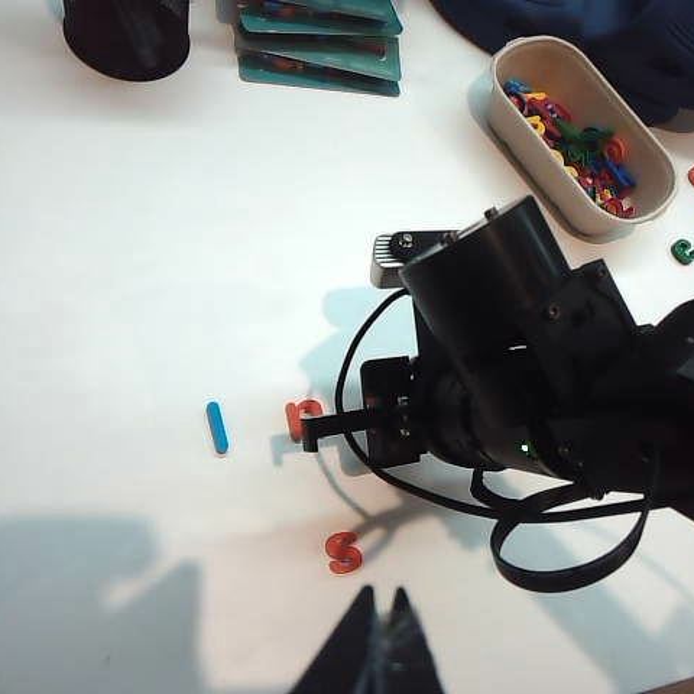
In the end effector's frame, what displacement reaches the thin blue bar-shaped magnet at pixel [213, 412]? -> Left by 13 cm, down by 15 cm, forward by 26 cm.
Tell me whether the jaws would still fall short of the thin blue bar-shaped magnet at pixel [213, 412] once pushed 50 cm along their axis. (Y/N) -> N.
